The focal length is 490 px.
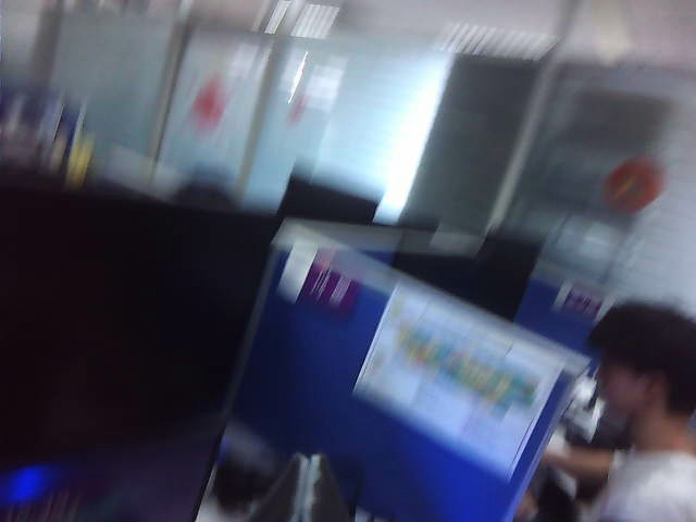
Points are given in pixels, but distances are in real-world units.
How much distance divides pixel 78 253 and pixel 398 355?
52.7cm

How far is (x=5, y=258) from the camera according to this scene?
43.8 cm

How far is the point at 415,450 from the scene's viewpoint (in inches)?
33.04

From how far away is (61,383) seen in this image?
0.545 m

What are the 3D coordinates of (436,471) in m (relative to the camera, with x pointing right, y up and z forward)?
(0.131, -0.346, 0.820)

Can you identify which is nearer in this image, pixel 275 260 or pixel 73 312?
pixel 73 312

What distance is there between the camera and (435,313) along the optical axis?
81.7 cm

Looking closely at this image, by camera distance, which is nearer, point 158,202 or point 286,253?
point 158,202

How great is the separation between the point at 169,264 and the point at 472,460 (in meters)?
0.551

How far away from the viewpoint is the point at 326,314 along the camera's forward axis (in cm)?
91.9

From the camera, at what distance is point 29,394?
1.705 ft

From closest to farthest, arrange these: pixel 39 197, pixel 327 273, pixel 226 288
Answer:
pixel 39 197
pixel 226 288
pixel 327 273

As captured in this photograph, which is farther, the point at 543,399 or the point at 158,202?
the point at 543,399

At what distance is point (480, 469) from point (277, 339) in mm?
437

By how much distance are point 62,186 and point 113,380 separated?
0.261 m

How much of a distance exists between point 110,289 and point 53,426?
176 millimetres

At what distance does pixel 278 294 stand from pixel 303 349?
0.391ft

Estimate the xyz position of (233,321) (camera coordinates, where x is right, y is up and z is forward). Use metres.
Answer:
(-0.182, -0.087, 0.725)

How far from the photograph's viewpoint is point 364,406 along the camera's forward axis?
88.9 centimetres

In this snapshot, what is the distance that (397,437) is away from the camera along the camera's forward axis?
857 millimetres

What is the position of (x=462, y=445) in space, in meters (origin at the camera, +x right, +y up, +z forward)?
(0.170, -0.295, 0.798)

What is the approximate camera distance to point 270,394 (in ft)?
3.257

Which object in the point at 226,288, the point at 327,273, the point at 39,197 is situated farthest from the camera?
the point at 327,273
